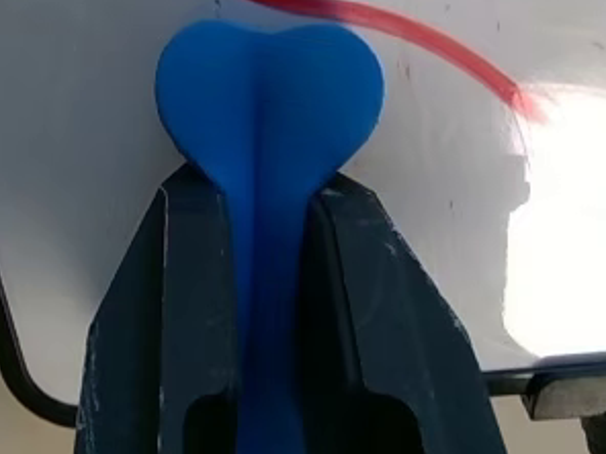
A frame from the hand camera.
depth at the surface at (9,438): 146 millimeters
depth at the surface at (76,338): 145 millimeters
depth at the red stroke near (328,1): 126 millimeters
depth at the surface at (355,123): 109 millimeters
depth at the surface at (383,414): 83 millimeters
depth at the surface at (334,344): 89 millimeters
